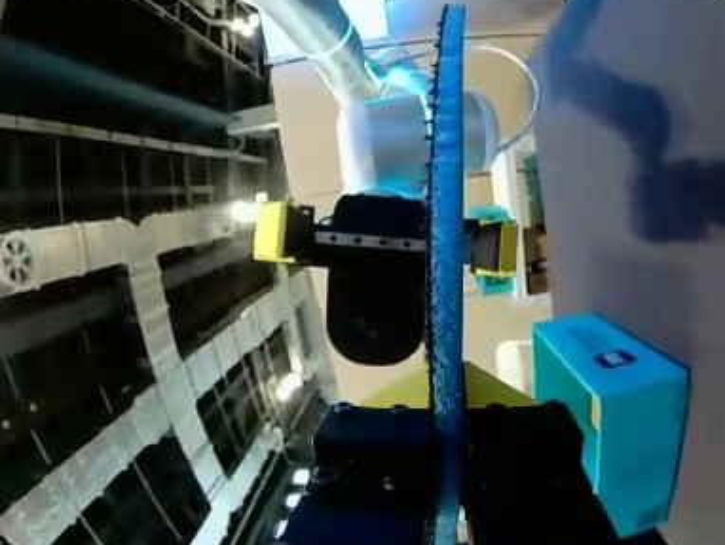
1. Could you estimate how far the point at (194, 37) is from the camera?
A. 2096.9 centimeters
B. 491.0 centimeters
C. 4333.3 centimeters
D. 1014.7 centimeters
B
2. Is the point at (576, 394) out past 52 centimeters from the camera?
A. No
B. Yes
B
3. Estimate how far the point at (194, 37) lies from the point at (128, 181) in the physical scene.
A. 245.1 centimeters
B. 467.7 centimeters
A
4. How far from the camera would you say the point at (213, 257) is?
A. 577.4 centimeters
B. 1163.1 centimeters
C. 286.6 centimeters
A
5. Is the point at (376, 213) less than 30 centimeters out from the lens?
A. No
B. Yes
B
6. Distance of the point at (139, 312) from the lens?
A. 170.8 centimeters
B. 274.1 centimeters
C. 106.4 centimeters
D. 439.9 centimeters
D
